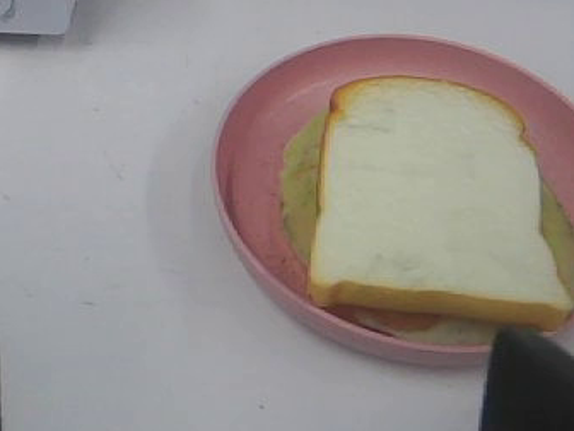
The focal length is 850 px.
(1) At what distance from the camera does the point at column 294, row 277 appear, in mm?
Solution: 420mm
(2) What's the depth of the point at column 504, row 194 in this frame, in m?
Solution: 0.405m
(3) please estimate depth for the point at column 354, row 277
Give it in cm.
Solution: 36.7cm
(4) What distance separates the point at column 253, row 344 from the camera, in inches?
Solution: 15.8in
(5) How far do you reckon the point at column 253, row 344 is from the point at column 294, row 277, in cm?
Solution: 4.1cm
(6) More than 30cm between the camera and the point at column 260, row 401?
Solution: Yes
